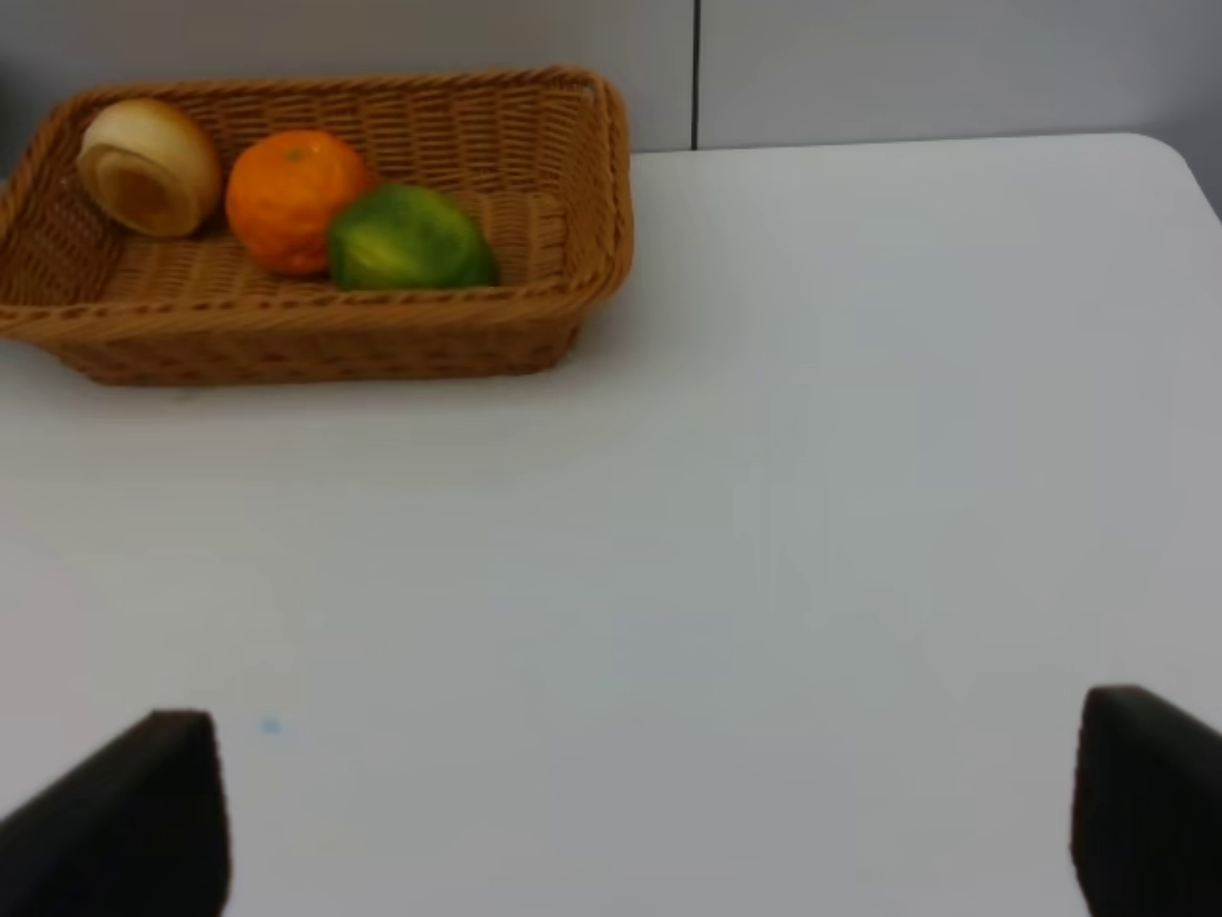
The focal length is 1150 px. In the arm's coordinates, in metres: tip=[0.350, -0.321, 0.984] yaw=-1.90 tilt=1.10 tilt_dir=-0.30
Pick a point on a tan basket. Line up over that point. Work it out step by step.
Tan basket: pixel (325, 344)
Going straight down, the gripper lands: below the picture
Gap right in the picture: about -0.141 m
Gap up in the picture: about 0.319 m
Picture right, in the arm's axes = (cos(yaw), sin(yaw)) = (cos(-1.90), sin(-1.90)) = (-0.323, -0.946)
Picture up, in the arm's axes = (-sin(yaw), cos(yaw)) = (0.946, -0.323)
Move = gap right * picture right + gap up * picture up = -0.141 * (-0.323, -0.946) + 0.319 * (0.946, -0.323) = (0.347, 0.030) m
New position = tip + move = (0.350, -0.321) + (0.347, 0.030) = (0.697, -0.291) m
Distance to move = sqrt(0.347^2 + 0.030^2) = 0.348 m
Lined up to begin with (within 0.02 m)? 0.348 >= 0.02, so no
